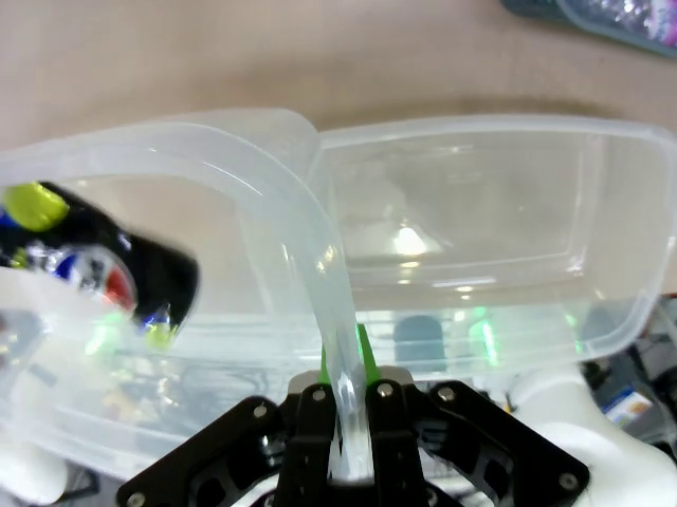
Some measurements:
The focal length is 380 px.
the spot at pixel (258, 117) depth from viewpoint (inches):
11.6
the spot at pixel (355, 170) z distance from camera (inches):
12.6
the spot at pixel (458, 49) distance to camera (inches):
10.1
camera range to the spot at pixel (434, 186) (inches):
12.7
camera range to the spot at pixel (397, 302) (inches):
15.6
